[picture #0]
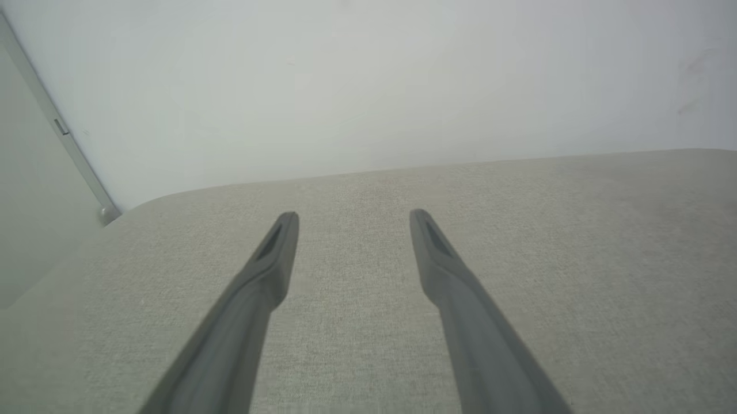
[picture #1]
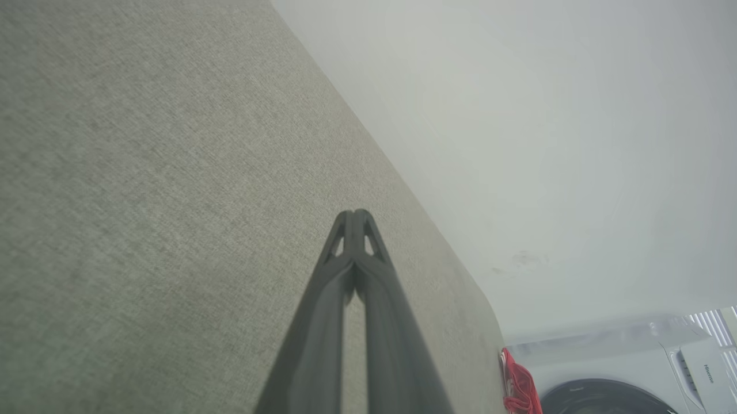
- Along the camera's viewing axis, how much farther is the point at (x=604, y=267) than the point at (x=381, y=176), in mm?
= 452
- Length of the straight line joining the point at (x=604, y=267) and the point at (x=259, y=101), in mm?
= 1054
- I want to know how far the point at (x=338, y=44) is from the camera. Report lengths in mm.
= 563
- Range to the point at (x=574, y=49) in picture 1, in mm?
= 516
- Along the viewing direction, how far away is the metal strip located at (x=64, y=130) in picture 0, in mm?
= 628
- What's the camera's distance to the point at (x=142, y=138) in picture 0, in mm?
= 646
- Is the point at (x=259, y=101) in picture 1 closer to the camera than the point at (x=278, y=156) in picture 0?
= Yep
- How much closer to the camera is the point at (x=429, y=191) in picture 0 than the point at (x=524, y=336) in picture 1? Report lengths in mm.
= 747
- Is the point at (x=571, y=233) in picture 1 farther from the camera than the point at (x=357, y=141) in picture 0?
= Yep
